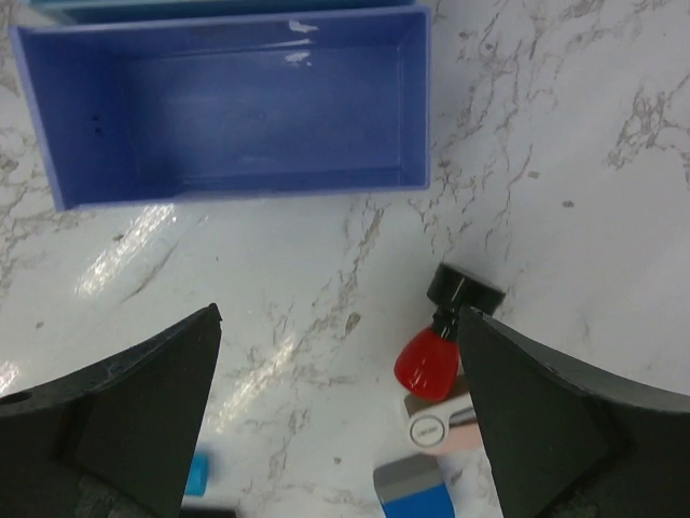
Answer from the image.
Depth estimate for point column 358, row 371, please. [centimetres] Tell me briefly. Answer: 27.2 centimeters.
Depth estimate for point column 387, row 110, please. [centimetres] Tell me briefly. Answer: 24.8 centimeters.
Depth estimate for point column 412, row 208, please. [centimetres] Tell me briefly. Answer: 25.9 centimeters.
Depth estimate for point column 381, row 437, please. [centimetres] Tell me briefly. Answer: 27.8 centimeters.
Depth estimate for point column 320, row 307, please. [centimetres] Tell me briefly. Answer: 26.7 centimeters.
